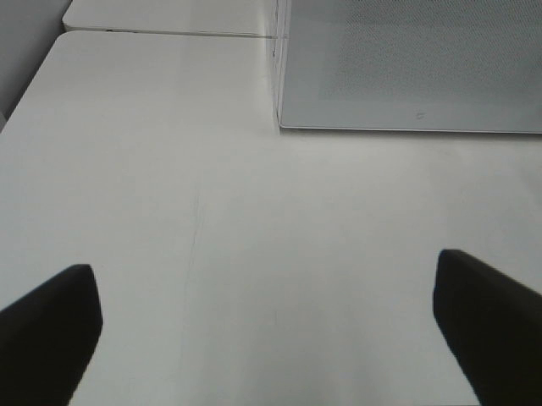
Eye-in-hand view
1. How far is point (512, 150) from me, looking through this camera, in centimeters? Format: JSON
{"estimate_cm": 53}
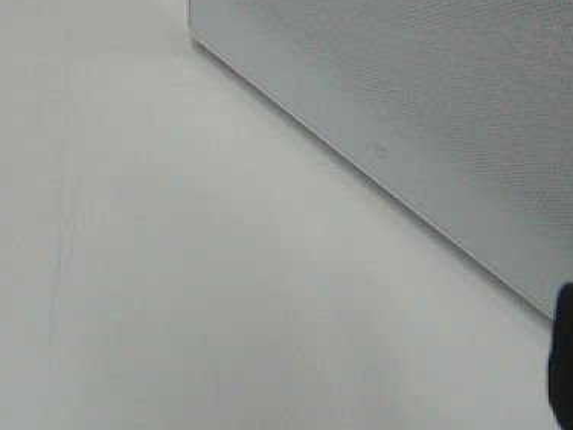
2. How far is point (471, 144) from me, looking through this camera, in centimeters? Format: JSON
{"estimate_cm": 38}
